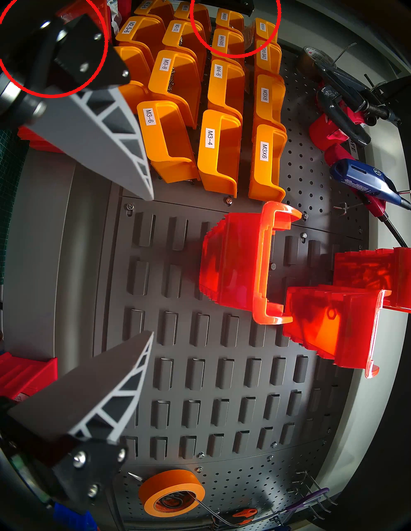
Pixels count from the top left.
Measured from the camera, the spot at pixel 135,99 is 0.243 metres away.
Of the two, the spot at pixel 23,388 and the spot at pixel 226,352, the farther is the spot at pixel 226,352.
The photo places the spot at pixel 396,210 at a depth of 0.441 metres.
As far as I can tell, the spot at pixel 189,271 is 0.314 metres from the camera.
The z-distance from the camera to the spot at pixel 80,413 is 0.055 metres.
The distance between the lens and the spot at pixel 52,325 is 0.244 metres.
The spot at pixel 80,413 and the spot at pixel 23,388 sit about 0.207 metres from each other.
